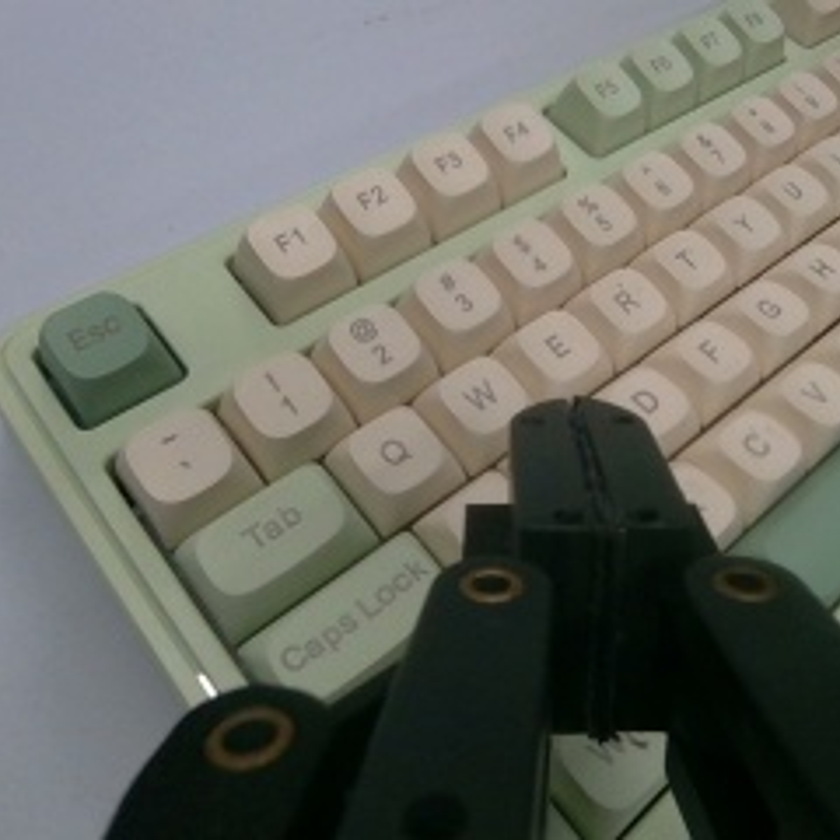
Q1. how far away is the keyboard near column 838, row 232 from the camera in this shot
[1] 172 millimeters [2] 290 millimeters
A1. 1

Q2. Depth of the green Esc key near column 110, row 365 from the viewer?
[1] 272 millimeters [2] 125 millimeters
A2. 2

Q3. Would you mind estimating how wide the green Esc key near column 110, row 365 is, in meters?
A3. 0.017 meters

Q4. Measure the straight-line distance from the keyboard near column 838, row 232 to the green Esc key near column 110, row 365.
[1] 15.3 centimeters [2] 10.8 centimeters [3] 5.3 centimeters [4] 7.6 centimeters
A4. 1

